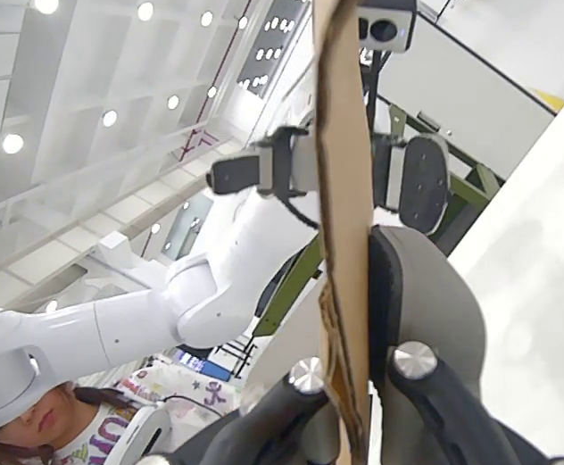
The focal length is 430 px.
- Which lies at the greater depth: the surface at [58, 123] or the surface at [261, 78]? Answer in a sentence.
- My answer is the surface at [261, 78].
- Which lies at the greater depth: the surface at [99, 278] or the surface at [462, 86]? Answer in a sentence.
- My answer is the surface at [99, 278].
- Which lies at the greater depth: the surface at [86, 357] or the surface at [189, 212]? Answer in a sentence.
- My answer is the surface at [189, 212].
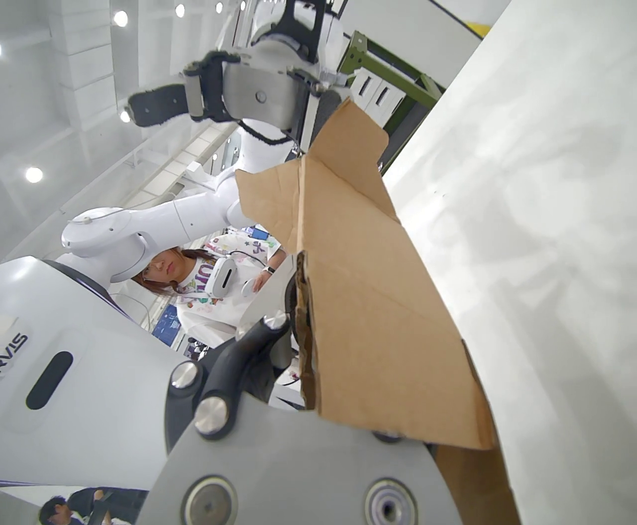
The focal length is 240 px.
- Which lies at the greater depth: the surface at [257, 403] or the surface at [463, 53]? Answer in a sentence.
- My answer is the surface at [463, 53].
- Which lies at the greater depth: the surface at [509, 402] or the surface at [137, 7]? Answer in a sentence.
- My answer is the surface at [137, 7].
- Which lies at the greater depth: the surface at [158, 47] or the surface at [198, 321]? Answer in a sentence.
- My answer is the surface at [158, 47].
